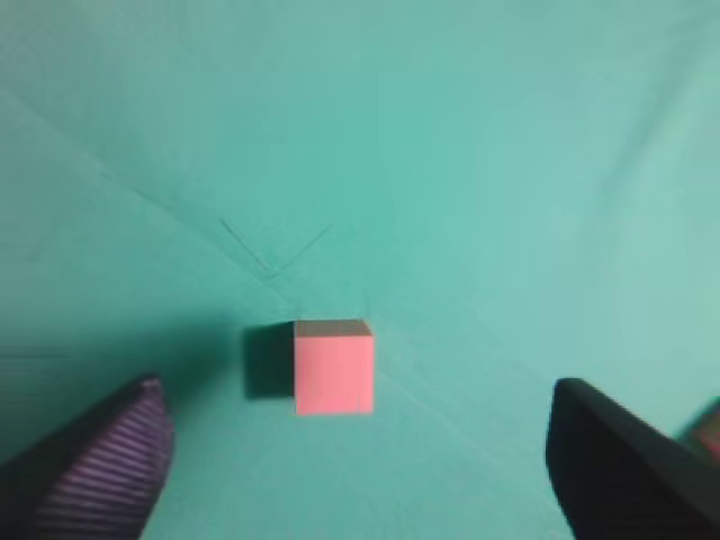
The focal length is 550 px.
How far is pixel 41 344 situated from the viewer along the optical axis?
218 mm

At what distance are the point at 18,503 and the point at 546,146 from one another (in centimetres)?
21.8

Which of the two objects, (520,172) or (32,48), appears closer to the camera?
(32,48)

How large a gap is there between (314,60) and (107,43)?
0.076m

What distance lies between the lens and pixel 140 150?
0.696 ft

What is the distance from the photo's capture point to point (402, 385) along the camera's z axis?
24.2 centimetres

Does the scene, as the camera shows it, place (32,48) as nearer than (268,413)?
Yes

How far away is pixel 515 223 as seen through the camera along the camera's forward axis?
23.8 cm

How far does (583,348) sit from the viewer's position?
25.1cm

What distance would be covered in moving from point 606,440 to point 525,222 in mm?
157

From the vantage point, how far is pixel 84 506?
7.6 cm

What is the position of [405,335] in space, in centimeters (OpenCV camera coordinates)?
(1.9, 3.7, 23.9)

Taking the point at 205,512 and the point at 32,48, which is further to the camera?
the point at 205,512

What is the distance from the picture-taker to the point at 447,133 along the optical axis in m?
0.226

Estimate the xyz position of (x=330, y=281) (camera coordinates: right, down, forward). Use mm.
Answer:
(-14, 13, 230)

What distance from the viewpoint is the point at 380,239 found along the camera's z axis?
0.754 feet

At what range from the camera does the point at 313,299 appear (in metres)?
0.230

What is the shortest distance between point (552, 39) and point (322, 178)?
11.1 cm

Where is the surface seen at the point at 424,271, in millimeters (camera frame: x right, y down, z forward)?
(27, 9, 235)

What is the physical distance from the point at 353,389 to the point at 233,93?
0.121 meters
